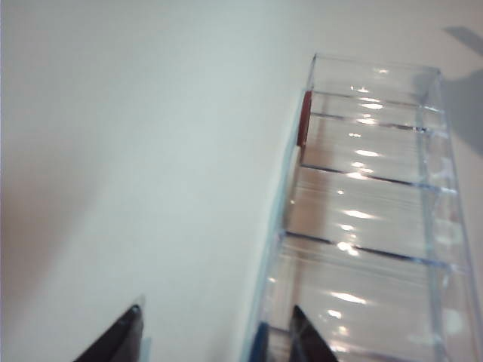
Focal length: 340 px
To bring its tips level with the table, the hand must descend 5 cm.
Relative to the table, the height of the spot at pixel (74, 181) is 0 cm.
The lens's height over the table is 15 cm.
